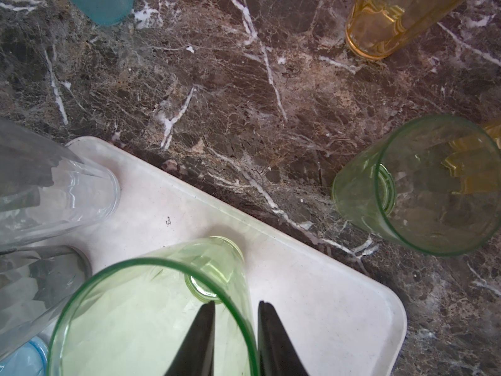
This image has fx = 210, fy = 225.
Is the claim 'the tray at (341, 313) is not on the left side of the photo' correct?
Yes
Which side of the image centre is crowded by the tray at (341, 313), left or right?
Right
From the camera's view, which way would the tall translucent green tapered tumbler at (423, 191) have to be slid to move it away from the gripper, right or left?
Right
If the gripper is at the image centre, which way, right or left, must it move in the image to get away from the tall translucent green tapered tumbler at (423, 191)?
Left
